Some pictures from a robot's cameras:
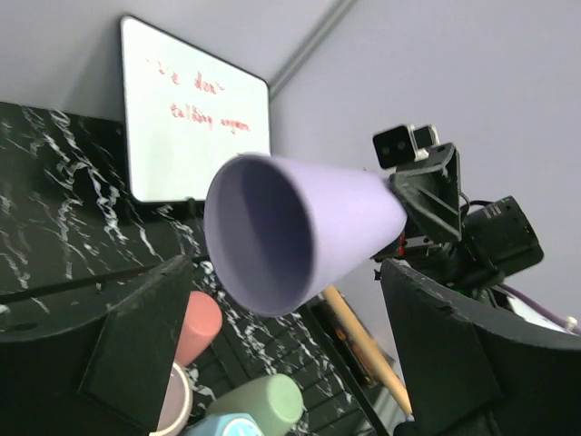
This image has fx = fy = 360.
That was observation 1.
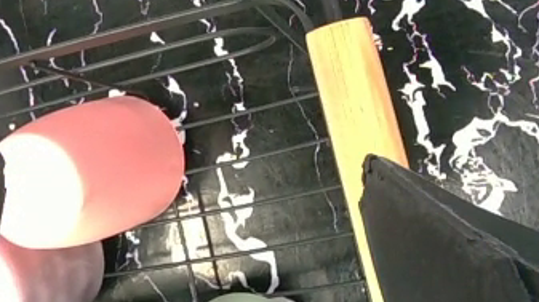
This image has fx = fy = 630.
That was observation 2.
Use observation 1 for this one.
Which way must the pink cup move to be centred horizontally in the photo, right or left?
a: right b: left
a
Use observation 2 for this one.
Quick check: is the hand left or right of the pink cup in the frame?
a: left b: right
b
